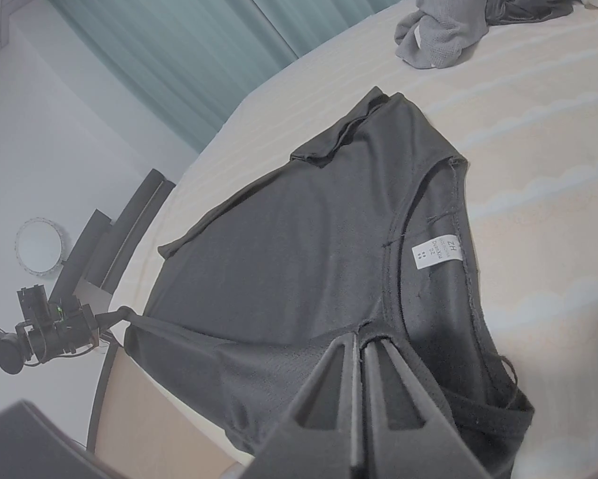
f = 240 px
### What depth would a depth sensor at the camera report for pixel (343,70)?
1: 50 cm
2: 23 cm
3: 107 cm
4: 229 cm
1

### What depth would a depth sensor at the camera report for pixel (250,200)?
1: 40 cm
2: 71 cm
1

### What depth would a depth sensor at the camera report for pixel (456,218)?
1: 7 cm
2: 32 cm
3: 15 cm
3

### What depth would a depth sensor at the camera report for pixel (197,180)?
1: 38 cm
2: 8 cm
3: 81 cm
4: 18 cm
3

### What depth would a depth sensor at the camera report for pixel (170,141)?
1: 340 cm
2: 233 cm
2

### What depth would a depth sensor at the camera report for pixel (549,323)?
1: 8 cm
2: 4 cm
1

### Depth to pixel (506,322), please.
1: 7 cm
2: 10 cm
2

